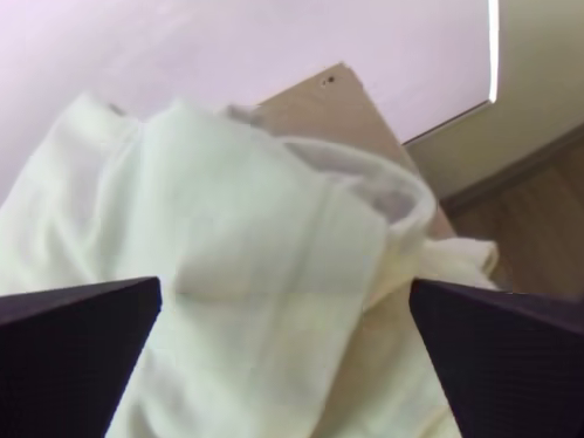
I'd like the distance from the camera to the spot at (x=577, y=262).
Estimated at 93 cm.
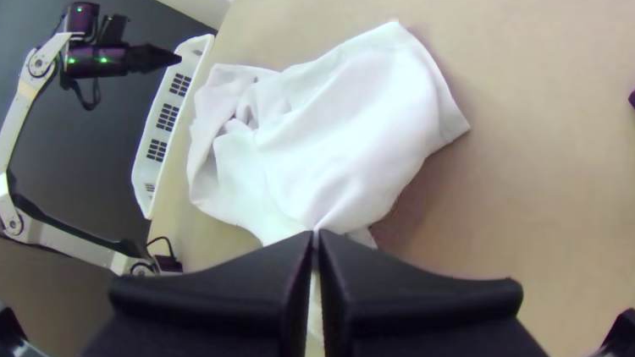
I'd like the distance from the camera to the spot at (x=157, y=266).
Estimated at 50 cm.
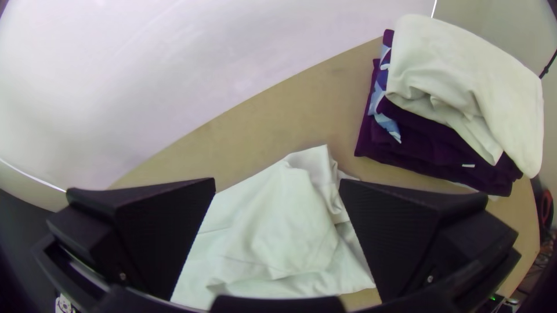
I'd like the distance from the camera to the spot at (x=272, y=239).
Estimated at 26 cm.
